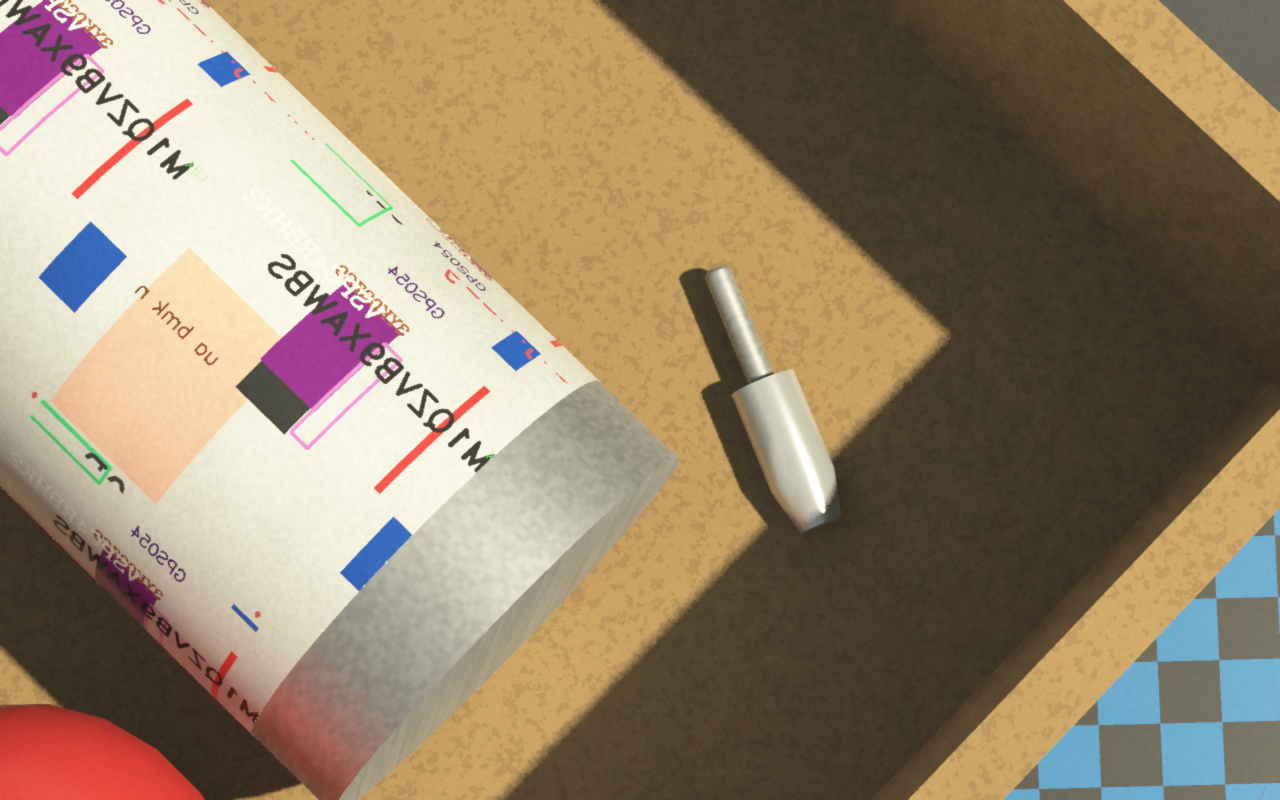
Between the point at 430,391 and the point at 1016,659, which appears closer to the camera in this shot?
the point at 430,391

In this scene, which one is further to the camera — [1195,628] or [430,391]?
[1195,628]

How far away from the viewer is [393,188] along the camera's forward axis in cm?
43.5

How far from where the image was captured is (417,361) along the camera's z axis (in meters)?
0.41

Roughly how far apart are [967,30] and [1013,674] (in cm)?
9.3

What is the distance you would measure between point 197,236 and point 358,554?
4.5 cm

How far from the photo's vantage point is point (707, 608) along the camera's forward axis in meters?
0.47

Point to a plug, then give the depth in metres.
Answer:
(777,418), 0.464 metres

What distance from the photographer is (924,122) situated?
479 mm

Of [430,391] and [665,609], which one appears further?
[665,609]

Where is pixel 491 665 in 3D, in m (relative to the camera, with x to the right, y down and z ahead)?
(-0.021, 0.037, 0.453)

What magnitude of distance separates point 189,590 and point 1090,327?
0.14 meters

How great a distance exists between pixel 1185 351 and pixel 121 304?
160 millimetres

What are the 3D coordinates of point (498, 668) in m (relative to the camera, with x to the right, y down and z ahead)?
(-0.020, 0.039, 0.469)

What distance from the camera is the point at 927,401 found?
474 millimetres

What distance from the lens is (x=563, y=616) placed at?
470 mm

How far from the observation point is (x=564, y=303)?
476 millimetres

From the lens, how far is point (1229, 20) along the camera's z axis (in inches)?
19.07
